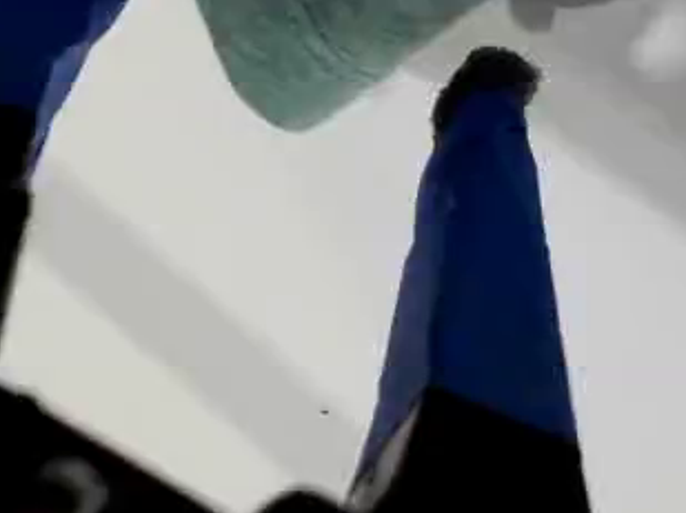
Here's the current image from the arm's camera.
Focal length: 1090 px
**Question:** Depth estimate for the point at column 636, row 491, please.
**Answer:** 200 mm

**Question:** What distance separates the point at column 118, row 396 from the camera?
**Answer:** 280 mm

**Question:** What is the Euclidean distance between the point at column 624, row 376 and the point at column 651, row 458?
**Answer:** 19 mm

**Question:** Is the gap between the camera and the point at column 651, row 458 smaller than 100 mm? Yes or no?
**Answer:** no

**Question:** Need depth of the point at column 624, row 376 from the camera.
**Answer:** 183 mm

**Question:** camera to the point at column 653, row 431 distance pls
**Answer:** 188 mm

